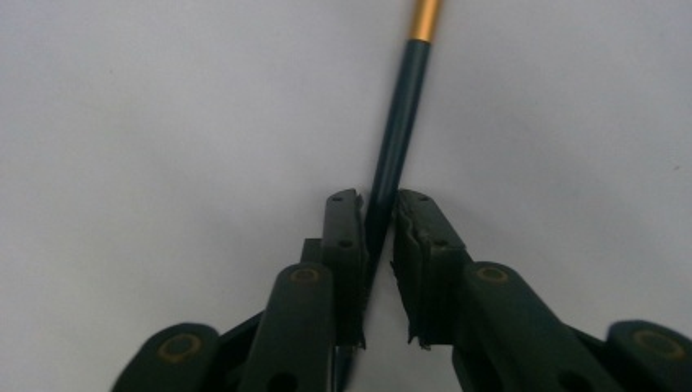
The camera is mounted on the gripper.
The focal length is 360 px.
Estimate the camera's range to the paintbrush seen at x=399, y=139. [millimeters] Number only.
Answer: 104
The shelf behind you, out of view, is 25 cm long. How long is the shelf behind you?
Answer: The shelf behind me is 25 cm long.
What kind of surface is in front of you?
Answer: A plain, pale grey or white surface
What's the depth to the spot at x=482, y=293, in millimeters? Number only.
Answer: 60
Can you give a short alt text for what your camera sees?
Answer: A black two-jaw gripper closes around a slim dark rod with a gold-coloured section, against a plain pale background.
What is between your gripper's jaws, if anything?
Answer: A thin dark stick with a gold section
